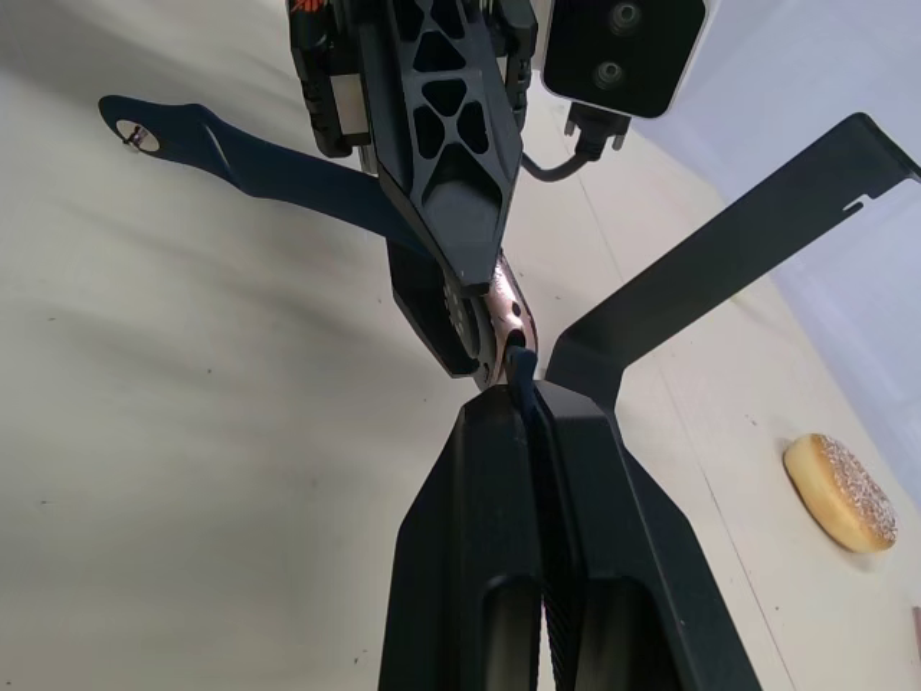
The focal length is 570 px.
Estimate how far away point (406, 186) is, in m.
0.104
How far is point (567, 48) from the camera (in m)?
0.157
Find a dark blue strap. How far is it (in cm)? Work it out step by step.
Location: (266, 172)
Edge pixels: (256, 196), (275, 146)
Size in pixels = √((275 − 256)² + (196 − 146)²) = 53 px
True size ≈ 1.2 cm
Depth = focal length × true size / size in pixels = 570 × 1.2 / 53 = 12.9 cm
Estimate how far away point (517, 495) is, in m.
0.064
